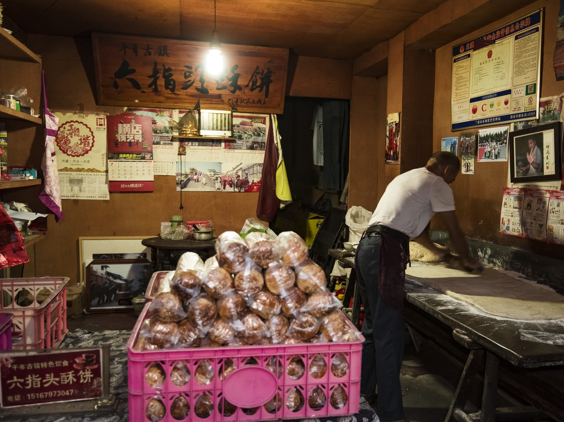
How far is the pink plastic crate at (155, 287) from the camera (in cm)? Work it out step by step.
Endpoints: (168, 270), (149, 301)
Real size ≈ 15.5 cm
Apparent size = sqrt((168 - 149)^2 + (301 - 270)^2) = 36 px
Focal length ≈ 460 px
Distance = focal length * real size / apparent size = 460 * 15.5 / 36 = 198.1 cm
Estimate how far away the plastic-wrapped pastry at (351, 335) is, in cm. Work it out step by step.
Endpoints: (342, 335), (361, 335)
Real size ≈ 5.8 cm
Apparent size = 361 - 342 = 19 px
Distance = focal length * real size / apparent size = 460 * 5.8 / 19 = 140.4 cm
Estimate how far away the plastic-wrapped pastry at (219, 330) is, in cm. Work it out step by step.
Endpoints: (213, 324), (232, 338)
Real size ≈ 6.9 cm
Apparent size = sqrt((232 - 213)^2 + (338 - 324)^2) = 24 px
Distance = focal length * real size / apparent size = 460 * 6.9 / 24 = 132.2 cm
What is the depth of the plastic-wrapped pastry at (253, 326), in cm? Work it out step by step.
Endpoints: (244, 317), (266, 336)
Real size ≈ 8.7 cm
Apparent size = sqrt((266 - 244)^2 + (336 - 317)^2) = 29 px
Distance = focal length * real size / apparent size = 460 * 8.7 / 29 = 138.0 cm
